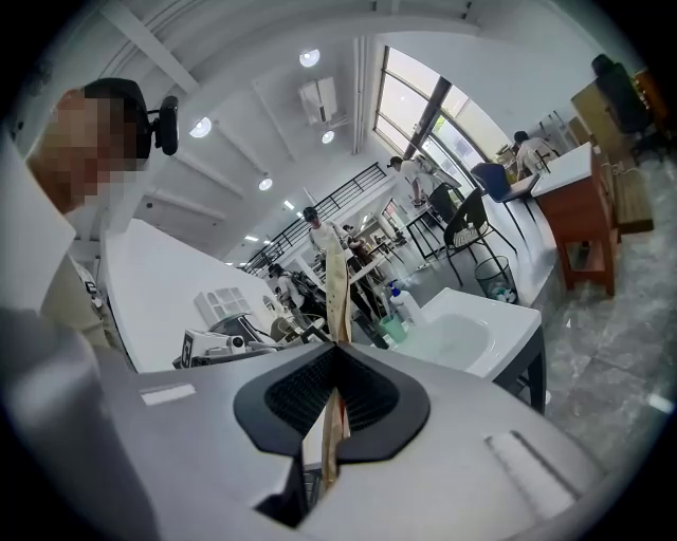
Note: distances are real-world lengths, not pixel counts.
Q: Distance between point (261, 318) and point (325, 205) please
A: 465 centimetres.
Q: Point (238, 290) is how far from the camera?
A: 332 centimetres.
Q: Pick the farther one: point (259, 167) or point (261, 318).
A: Point (259, 167).
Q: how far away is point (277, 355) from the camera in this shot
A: 8 centimetres.
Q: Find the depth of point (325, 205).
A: 606 centimetres.
